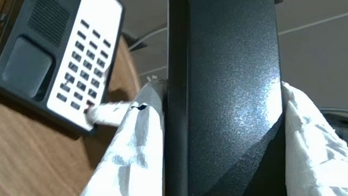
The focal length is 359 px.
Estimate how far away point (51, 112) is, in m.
0.40
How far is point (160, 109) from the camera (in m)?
0.10
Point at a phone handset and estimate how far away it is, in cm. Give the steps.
Location: (223, 88)
Edge pixels: (168, 101), (280, 95)
Apparent size = sqrt((280 - 168)^2 + (101 - 95)^2) = 112 px
Physical size: about 3.2 cm
Distance from the camera = focal length * physical size / apparent size = 359 * 3.2 / 112 = 10.3 cm
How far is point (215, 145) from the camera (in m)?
0.09
